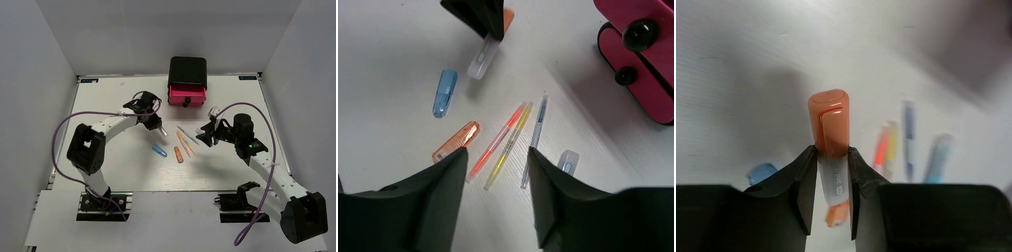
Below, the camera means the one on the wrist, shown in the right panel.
Range to the spot at pixel (908, 171) in inches? Format: JSON
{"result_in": 13.1}
Work out how far the stubby marker at (829, 124) is from the camera's viewpoint. Give it in inches. Format: JSON
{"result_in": 4.7}
I need to know which is nearer the camera, the spot at pixel (868, 236) or the spot at pixel (969, 84). Format: JSON
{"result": "spot at pixel (868, 236)"}
